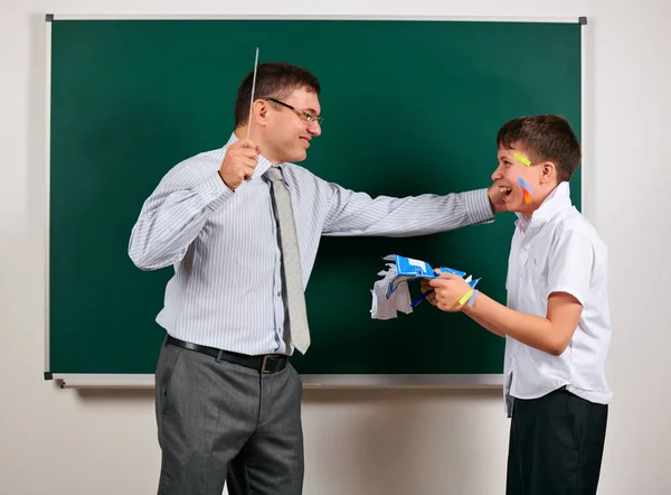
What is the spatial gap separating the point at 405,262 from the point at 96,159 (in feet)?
4.33

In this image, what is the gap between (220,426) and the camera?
1787mm

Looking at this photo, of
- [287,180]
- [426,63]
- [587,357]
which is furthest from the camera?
[426,63]

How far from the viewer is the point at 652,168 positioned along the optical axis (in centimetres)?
252

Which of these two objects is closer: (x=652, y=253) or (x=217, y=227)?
(x=217, y=227)

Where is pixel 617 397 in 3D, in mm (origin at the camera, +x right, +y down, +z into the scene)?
(1106, 585, 2527)

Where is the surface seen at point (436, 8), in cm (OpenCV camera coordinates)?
(39, -93, 252)

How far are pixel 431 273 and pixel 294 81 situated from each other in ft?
2.35

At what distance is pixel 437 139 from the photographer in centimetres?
245

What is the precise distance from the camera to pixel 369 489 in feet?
8.36

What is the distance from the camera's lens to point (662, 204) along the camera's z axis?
8.29 ft

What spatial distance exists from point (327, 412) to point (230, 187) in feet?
4.02

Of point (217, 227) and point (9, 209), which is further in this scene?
point (9, 209)

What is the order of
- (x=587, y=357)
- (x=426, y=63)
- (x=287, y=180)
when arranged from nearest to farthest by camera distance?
(x=587, y=357) → (x=287, y=180) → (x=426, y=63)

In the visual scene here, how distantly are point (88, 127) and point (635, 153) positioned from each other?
2111 mm

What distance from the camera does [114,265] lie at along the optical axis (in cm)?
244

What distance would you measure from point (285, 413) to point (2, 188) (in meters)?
1.48

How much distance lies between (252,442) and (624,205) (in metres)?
1.68

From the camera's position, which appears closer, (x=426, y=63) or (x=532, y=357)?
(x=532, y=357)

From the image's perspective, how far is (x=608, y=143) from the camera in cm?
251

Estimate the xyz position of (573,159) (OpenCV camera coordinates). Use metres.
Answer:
(0.68, -0.25, 1.84)

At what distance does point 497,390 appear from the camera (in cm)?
252

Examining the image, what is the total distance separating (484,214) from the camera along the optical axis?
216cm
